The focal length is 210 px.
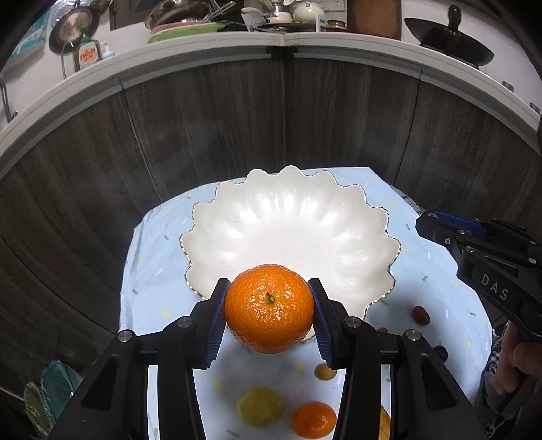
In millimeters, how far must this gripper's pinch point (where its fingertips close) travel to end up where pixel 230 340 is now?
146

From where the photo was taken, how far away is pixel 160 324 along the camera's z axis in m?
0.234

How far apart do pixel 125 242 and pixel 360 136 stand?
648 millimetres

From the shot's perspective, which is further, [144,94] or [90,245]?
[90,245]

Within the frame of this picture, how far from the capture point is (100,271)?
0.392 meters

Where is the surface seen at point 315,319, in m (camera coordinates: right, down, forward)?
(0.022, 0.042, 0.091)

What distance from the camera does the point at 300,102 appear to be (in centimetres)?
52.4

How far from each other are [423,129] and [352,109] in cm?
18.9

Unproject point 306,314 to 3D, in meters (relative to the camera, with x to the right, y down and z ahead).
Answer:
(0.017, 0.038, 0.087)

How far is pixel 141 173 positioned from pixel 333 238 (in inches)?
16.02

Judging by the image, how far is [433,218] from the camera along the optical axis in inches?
5.16

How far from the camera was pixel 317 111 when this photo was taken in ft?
1.657

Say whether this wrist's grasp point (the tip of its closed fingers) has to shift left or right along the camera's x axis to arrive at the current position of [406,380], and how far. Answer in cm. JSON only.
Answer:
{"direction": "right", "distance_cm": 4.5}

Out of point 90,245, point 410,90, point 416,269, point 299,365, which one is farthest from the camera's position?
point 90,245

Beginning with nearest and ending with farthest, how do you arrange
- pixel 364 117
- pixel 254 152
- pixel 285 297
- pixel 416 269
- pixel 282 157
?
pixel 285 297, pixel 416 269, pixel 364 117, pixel 254 152, pixel 282 157

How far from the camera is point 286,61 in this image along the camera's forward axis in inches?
18.01

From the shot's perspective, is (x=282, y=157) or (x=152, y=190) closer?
(x=152, y=190)

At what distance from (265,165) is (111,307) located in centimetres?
66.8

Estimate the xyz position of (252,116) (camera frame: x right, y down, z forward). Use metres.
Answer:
(-0.045, -0.315, 0.516)

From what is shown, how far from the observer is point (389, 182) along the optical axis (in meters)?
0.475

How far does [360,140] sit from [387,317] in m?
0.430

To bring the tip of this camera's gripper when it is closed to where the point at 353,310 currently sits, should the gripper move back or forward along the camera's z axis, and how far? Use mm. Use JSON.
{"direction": "forward", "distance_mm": 76}

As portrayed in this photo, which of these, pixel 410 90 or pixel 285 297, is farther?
pixel 410 90

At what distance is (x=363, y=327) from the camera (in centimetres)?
6.8

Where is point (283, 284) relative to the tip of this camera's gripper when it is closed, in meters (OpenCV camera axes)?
(0.007, -0.010, -0.037)

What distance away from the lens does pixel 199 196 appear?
0.415 meters

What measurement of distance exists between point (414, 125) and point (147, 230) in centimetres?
60.4
